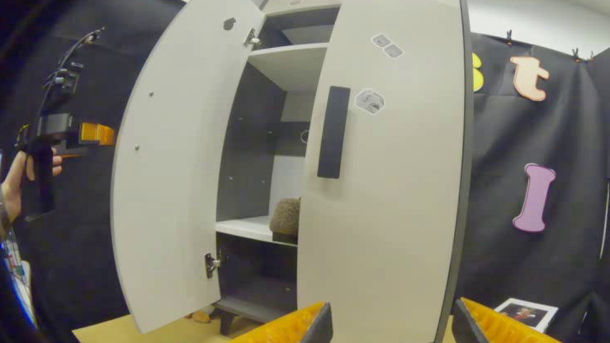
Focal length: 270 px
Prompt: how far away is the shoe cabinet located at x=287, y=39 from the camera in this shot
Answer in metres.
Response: 0.77 metres

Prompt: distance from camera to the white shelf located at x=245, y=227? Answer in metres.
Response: 0.55 metres

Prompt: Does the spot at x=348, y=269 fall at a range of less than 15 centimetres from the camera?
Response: nope

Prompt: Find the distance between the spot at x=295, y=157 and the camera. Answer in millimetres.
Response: 810 millimetres

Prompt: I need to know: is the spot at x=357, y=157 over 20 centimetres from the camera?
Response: yep

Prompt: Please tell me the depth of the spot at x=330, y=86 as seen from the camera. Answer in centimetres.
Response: 36 centimetres

